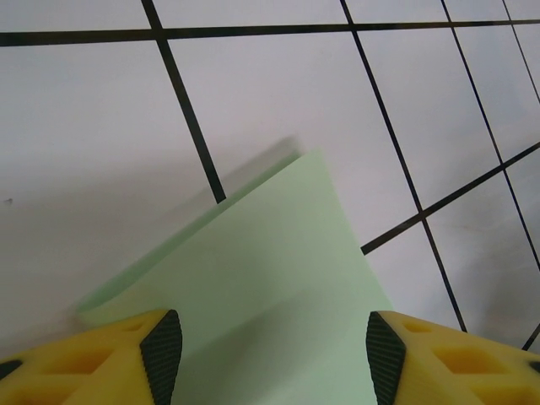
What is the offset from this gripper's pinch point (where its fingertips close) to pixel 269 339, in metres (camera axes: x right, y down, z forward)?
(-0.001, 0.012, 0.019)

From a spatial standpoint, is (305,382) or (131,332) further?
(305,382)

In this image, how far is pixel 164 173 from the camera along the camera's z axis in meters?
0.10

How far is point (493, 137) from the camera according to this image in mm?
219

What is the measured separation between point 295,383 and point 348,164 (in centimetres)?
8.9

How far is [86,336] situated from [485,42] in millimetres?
298

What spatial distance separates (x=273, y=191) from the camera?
0.407 feet

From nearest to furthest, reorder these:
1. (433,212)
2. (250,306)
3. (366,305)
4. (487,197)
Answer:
(250,306) < (366,305) < (433,212) < (487,197)

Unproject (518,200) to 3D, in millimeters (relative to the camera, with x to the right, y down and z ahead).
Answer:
(168, -3, 222)

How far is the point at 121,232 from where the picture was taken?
0.10 meters

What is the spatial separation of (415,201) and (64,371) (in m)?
0.15

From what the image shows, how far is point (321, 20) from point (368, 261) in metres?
0.11

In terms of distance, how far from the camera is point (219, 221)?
111 mm

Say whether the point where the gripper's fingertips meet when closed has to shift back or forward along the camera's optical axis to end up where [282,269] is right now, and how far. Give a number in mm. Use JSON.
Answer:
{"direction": "forward", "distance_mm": 26}

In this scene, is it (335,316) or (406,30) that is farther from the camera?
(406,30)

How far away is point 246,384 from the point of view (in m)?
0.11

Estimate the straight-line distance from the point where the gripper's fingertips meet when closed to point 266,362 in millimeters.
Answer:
25

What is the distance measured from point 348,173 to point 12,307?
0.403 feet

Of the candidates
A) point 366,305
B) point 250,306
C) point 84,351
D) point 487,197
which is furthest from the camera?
point 487,197

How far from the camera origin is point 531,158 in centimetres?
24.4

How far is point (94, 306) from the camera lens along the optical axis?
89 mm

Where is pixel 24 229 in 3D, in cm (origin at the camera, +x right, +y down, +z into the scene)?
(-6.2, 0.6, 8.4)

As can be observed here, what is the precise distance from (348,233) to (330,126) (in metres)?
0.05

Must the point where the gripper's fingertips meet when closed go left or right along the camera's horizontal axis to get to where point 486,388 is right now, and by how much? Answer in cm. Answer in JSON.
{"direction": "right", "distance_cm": 3.6}

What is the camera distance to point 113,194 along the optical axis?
0.10 metres

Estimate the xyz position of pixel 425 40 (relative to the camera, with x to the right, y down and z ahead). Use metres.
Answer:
(0.094, -0.099, 0.198)

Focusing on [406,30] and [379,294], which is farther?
[406,30]
